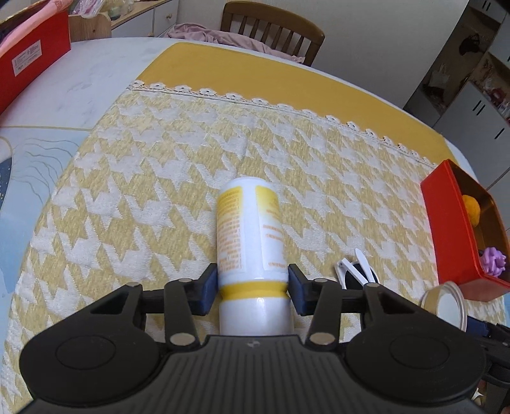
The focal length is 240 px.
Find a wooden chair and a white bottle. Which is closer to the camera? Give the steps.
Wooden chair: pixel (276, 16), depth: about 72.8 cm
White bottle: pixel (248, 230), depth: about 14.3 cm
Compare the depths: 14.3 < 72.8
Closer: white bottle
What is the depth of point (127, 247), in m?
0.16
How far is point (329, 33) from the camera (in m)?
0.83
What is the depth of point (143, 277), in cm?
15.5
